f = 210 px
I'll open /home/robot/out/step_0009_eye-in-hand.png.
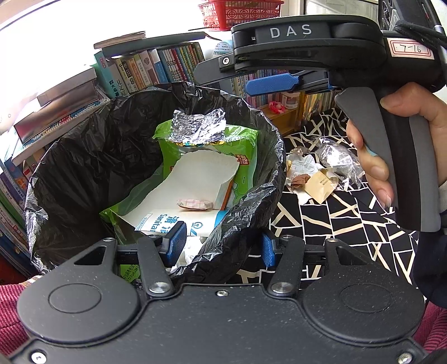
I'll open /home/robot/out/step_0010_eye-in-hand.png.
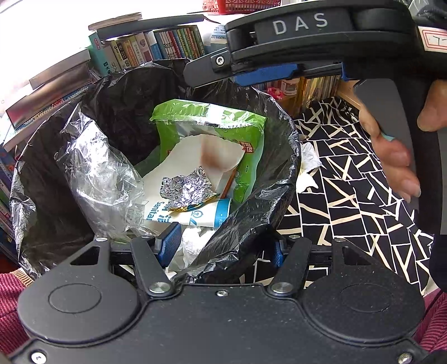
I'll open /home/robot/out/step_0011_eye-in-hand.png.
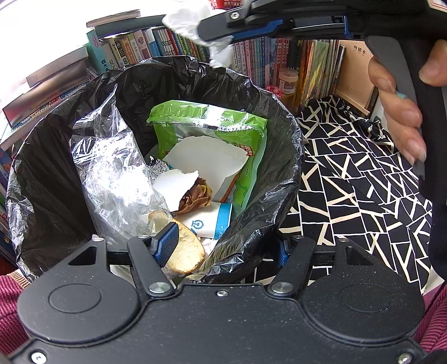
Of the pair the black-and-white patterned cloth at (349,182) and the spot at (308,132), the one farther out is the spot at (308,132).
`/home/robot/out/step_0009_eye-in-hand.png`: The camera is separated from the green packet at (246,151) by 24.2 cm.
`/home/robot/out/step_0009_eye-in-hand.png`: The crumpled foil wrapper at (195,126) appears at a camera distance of 27.1 cm.
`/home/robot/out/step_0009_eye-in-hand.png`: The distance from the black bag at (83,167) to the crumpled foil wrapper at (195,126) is 16.8 cm.
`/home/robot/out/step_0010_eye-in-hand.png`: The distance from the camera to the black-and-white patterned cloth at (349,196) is 40.5 cm.
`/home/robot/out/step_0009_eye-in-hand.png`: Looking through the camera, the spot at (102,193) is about 27.9 cm away.
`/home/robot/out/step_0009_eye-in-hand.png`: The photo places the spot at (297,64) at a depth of 10.2 cm.
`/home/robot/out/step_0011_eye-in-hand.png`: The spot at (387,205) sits 38.9 cm from the camera.
